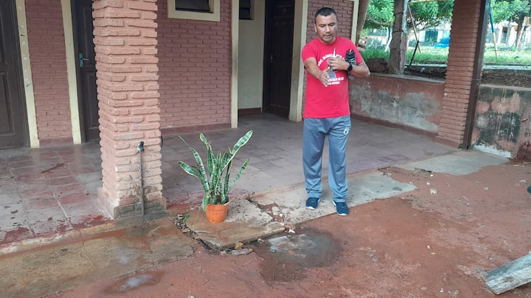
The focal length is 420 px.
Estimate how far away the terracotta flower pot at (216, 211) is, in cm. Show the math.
Edge pixels: (205, 212), (227, 212)
Actual size ≈ 20.3 cm
Apparent size = 227 - 205 = 22 px
Distance = focal length · actual size / apparent size = 420 · 20.3 / 22 = 387.5 cm
